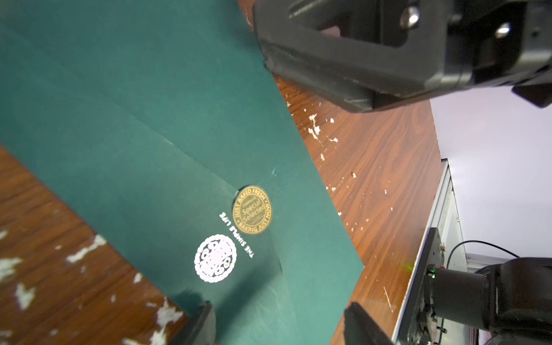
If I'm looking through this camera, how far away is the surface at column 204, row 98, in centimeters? 10.1 centimeters from the camera.
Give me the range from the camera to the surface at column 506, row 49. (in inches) It's about 3.0 inches away.
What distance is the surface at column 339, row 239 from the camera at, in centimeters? Looks like 16.9 centimeters.
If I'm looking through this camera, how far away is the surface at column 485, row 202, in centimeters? Approximately 45.2 centimeters.
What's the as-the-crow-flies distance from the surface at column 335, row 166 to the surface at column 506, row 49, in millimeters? It's about 108 millimeters.
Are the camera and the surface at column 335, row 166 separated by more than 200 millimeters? no
